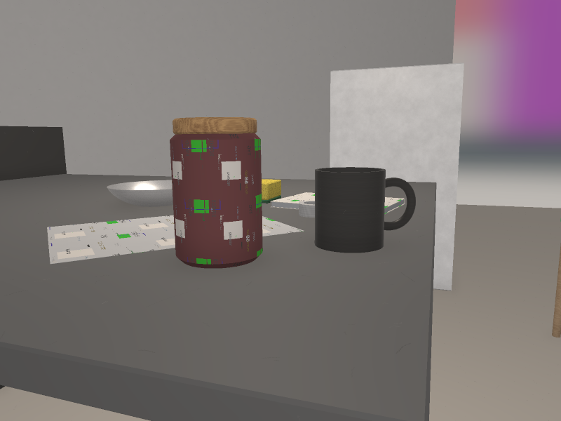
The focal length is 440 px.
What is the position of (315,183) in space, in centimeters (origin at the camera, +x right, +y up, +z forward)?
(3.9, 3.0, 48.8)

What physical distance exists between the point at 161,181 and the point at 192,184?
534mm

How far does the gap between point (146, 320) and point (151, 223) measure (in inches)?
14.02

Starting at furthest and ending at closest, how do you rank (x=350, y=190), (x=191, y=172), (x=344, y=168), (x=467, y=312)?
1. (x=467, y=312)
2. (x=344, y=168)
3. (x=350, y=190)
4. (x=191, y=172)

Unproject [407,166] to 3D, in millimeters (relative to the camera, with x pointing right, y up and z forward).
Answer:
(613, 211, 2125)

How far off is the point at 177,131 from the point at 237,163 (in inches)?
2.56

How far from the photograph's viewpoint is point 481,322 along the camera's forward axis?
179.1 cm

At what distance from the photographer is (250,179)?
416 millimetres

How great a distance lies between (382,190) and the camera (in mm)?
474

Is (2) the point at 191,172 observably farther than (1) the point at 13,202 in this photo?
No

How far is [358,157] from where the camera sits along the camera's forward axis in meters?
2.196

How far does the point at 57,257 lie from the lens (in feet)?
1.525

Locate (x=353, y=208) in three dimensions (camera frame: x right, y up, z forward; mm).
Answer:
(76, 2, 460)

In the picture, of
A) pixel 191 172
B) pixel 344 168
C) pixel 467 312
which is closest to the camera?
pixel 191 172

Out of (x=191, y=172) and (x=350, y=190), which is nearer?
(x=191, y=172)

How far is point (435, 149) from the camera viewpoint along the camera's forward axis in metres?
2.072

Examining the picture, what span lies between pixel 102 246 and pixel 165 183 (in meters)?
0.414

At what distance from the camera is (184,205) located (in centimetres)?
41.1

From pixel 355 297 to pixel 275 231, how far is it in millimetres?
251

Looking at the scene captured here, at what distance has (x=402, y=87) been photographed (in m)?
2.076

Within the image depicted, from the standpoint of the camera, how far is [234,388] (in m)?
0.220

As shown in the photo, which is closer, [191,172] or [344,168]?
[191,172]

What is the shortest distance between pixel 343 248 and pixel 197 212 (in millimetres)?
162
